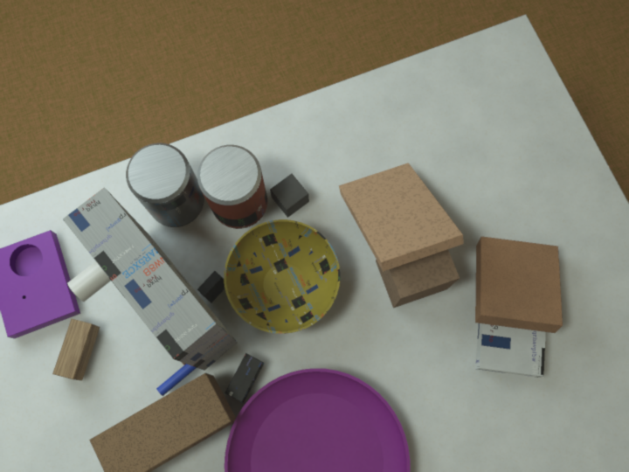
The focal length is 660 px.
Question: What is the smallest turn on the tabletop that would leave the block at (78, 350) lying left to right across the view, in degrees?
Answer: 76 deg

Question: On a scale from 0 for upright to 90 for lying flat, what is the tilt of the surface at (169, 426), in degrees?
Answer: 90 deg

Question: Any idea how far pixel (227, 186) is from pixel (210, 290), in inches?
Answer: 5.0 inches

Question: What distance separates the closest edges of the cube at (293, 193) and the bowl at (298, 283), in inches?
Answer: 1.0 inches

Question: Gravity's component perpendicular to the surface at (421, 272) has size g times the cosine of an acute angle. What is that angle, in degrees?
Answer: 0 deg

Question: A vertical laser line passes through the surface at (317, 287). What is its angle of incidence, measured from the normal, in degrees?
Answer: 43 deg

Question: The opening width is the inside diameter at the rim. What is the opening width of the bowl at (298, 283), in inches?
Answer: 5.2 inches

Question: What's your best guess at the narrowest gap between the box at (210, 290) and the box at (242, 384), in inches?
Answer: 3.1 inches

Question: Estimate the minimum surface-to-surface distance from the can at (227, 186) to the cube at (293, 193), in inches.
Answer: 0.2 inches

